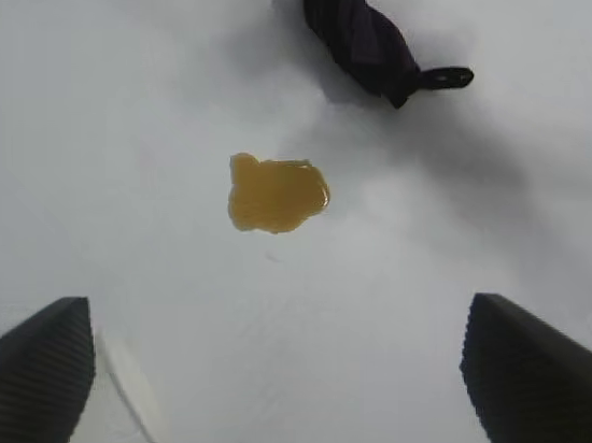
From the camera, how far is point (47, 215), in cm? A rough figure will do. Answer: I'd say 33 cm.
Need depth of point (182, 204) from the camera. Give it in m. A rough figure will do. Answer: I'd estimate 0.36 m.
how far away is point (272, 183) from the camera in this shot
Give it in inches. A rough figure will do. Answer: Somewhere near 15 in.
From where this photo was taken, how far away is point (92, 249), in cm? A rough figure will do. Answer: The depth is 33 cm.
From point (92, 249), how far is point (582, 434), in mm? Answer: I'd say 299 mm.
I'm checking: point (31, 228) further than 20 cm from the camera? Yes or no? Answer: yes
